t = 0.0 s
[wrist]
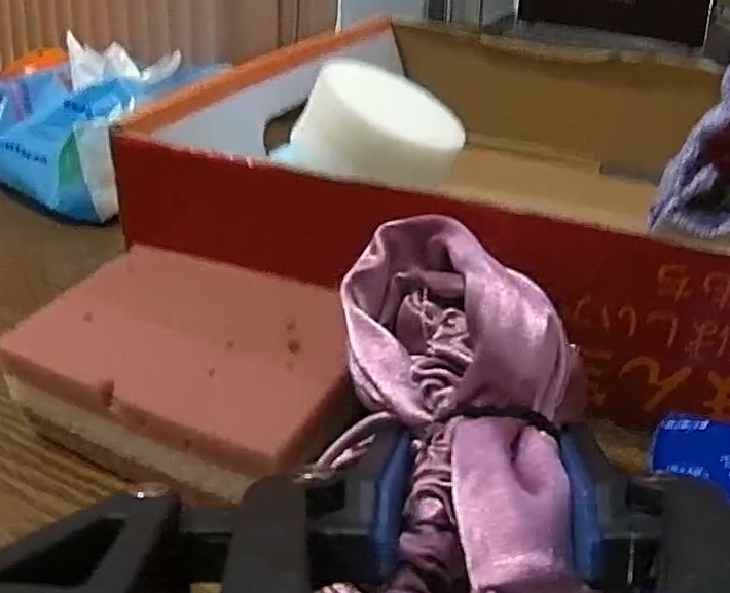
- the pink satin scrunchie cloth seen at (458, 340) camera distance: 146 mm
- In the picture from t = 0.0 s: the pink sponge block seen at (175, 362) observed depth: 199 mm
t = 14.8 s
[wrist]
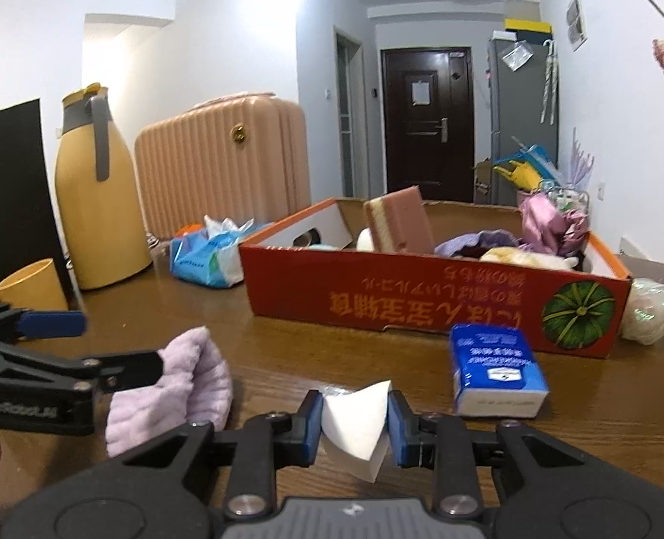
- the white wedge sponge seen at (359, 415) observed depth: 124 mm
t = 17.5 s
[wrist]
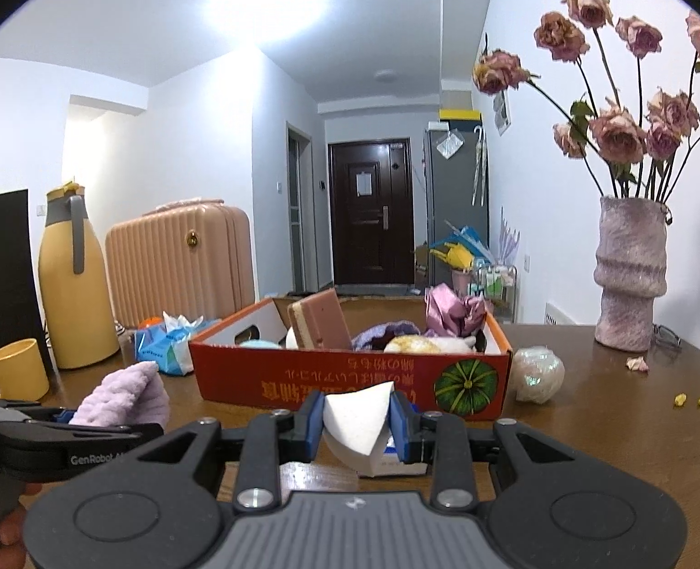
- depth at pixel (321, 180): 4500 mm
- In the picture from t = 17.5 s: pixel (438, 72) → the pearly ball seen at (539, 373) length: 3972 mm
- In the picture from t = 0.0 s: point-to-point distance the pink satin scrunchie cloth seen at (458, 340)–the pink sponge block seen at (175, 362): 87 mm
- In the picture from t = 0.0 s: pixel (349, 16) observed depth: 2760 mm
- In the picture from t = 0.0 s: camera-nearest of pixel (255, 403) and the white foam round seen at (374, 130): pixel (255, 403)
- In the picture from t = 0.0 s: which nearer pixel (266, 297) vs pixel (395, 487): pixel (395, 487)
